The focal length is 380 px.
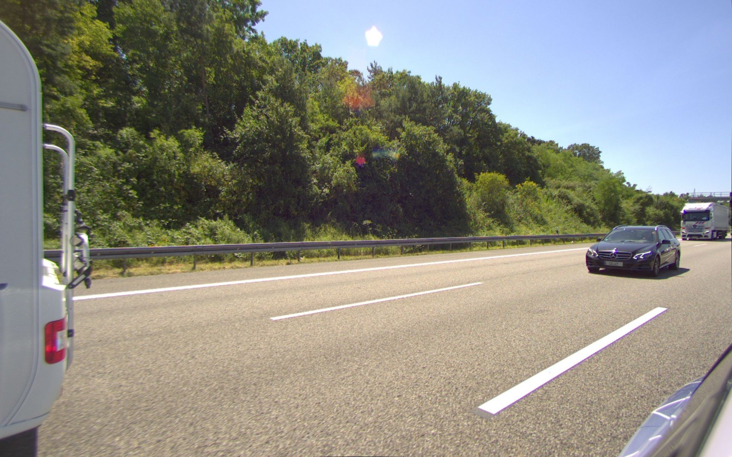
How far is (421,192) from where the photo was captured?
80.5ft

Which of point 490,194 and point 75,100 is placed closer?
point 75,100

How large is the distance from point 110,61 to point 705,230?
53641mm

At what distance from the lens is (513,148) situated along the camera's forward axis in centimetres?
4795

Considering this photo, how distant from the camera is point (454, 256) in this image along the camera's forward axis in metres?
16.8

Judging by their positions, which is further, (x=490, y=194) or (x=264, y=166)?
(x=490, y=194)

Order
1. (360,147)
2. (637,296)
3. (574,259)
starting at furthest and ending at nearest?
(360,147) → (574,259) → (637,296)

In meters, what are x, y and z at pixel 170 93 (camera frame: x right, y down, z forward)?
(-1.33, -0.88, 2.65)

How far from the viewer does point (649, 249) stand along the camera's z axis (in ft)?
36.4

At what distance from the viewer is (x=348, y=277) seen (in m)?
10.3

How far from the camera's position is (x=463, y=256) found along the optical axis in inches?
657

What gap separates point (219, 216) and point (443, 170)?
15.7 metres

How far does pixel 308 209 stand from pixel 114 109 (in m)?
18.4

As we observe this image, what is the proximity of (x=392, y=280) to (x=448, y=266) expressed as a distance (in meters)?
3.94

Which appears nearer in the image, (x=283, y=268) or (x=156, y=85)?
(x=156, y=85)

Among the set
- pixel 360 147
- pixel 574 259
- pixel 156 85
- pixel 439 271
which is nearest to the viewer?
pixel 156 85

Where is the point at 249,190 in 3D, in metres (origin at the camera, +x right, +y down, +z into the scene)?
(-5.49, -1.58, 18.61)

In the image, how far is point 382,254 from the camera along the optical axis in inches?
696

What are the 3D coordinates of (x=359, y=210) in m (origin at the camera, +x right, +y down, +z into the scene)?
(-0.08, -0.77, 23.07)

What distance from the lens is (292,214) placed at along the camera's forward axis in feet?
65.2

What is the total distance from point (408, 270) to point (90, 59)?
1028 centimetres

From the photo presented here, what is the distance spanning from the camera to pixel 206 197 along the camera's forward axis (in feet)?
55.4

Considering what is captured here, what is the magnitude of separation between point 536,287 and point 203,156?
14592mm
